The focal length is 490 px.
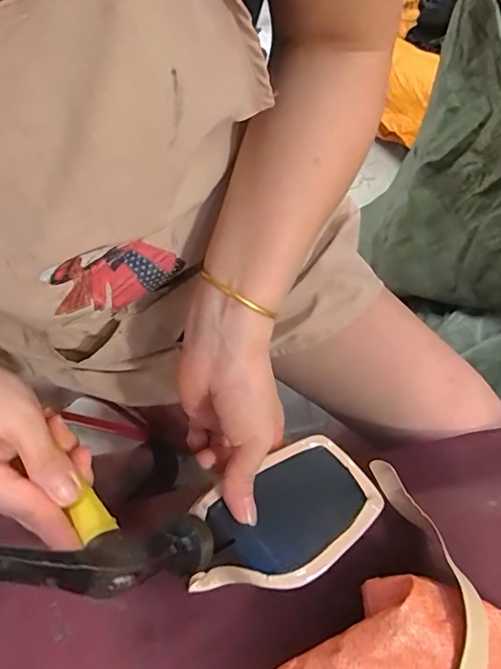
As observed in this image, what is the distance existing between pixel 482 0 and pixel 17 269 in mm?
556

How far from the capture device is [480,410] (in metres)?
0.411

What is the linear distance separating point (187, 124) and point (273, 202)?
102mm

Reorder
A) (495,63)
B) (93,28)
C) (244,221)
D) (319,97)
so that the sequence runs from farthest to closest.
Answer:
1. (495,63)
2. (244,221)
3. (319,97)
4. (93,28)

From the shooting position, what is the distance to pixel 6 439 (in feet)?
0.896

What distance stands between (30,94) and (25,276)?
94 millimetres

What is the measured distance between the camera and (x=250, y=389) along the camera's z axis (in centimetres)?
30.4

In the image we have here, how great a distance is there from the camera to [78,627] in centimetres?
33.1

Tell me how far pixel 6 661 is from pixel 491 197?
0.672 metres

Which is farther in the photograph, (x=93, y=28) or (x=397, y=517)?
(x=397, y=517)

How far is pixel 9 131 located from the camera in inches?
6.84

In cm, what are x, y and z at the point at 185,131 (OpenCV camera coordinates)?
(-2.8, -8.6, 20.9)

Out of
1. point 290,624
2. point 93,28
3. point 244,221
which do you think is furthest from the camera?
point 290,624

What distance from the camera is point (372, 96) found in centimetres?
28.5

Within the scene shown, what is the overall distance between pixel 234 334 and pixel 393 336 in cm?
19.3

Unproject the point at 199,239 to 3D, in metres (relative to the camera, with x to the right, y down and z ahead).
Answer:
(-0.035, -0.066, 0.342)

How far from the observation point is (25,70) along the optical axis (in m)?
0.159

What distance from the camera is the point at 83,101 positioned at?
0.173 meters

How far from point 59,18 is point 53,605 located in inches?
13.51

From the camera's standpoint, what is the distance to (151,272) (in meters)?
0.331

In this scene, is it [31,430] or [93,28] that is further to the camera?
[31,430]

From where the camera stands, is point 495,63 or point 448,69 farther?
point 448,69

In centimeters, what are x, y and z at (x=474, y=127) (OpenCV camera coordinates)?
(27.2, -25.1, 59.8)
